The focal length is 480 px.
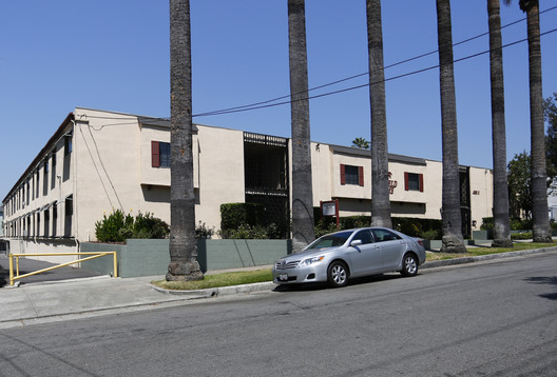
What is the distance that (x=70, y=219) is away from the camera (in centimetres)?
2136

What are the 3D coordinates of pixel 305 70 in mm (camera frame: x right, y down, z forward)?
(860, -3843, 15622)

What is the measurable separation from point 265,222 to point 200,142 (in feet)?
16.6

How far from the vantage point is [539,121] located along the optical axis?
2518cm

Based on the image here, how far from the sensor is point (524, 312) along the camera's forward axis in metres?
7.51

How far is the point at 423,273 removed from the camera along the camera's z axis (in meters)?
14.7

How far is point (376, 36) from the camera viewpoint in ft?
59.9

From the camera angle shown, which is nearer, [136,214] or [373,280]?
[373,280]

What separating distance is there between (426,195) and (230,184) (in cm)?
1724

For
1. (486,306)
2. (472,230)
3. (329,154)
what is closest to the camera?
(486,306)

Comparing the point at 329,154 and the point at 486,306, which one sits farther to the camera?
the point at 329,154

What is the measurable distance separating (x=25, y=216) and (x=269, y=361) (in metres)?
37.1

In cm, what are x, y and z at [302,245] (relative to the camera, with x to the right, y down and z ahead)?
(74, 181, 1491)

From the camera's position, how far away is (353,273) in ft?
40.1

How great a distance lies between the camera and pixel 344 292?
1087cm

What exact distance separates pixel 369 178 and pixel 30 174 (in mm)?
25252

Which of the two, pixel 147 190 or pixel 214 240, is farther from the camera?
pixel 147 190

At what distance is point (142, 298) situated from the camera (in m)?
11.5

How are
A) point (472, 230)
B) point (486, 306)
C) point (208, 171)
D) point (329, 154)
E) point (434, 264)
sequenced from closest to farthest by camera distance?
point (486, 306)
point (434, 264)
point (208, 171)
point (329, 154)
point (472, 230)

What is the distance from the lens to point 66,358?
590cm

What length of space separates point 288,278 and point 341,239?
189cm

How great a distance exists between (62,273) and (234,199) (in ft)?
31.3

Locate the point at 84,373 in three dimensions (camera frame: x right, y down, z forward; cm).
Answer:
(-219, 209, 521)
